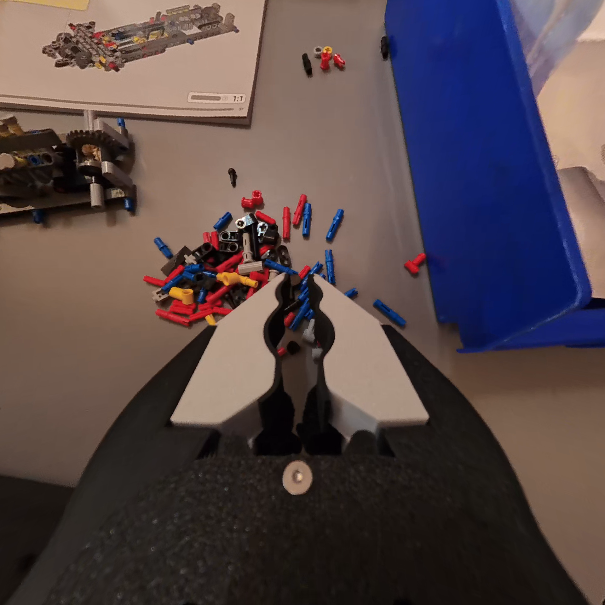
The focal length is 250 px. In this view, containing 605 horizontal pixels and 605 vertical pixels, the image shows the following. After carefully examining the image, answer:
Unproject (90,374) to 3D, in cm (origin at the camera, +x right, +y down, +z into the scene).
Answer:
(-13.9, 4.7, 16.6)

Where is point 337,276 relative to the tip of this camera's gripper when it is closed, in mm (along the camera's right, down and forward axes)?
(26, -3, 26)

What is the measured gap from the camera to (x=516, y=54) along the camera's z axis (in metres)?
0.086

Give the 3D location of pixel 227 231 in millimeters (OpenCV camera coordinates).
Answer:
(-52, -49, 177)

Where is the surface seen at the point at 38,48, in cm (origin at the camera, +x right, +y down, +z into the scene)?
(-21.7, -20.9, 20.9)

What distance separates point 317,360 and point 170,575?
0.433 ft

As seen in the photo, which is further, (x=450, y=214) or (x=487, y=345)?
(x=450, y=214)

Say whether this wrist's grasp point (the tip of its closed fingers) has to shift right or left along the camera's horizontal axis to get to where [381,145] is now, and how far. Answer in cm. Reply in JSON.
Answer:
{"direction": "right", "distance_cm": 6.2}

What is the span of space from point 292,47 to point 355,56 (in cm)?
5.4

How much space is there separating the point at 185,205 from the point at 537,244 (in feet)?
0.661

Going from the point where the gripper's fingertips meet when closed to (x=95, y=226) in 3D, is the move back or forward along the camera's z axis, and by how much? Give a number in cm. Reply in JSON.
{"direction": "forward", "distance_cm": 3.3}

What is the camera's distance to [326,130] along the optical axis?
20.0cm

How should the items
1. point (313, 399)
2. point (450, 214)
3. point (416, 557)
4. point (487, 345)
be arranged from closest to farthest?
point (416, 557) < point (487, 345) < point (450, 214) < point (313, 399)

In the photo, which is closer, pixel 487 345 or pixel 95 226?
pixel 487 345

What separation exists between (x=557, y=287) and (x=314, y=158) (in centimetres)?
17.3

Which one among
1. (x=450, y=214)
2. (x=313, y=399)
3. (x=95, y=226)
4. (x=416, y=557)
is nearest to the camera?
(x=416, y=557)

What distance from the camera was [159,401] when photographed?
0.068 meters

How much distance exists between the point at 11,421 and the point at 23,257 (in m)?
0.110

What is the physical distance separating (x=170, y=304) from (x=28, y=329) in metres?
0.095

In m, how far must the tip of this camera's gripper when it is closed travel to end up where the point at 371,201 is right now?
0.087

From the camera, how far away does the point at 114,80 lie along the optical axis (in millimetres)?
205

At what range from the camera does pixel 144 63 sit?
20.8 cm

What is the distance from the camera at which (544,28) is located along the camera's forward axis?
0.084m

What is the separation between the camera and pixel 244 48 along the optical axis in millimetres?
211

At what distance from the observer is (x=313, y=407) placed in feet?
0.530

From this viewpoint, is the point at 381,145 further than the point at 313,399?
Yes

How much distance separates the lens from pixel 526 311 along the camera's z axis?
9.0cm
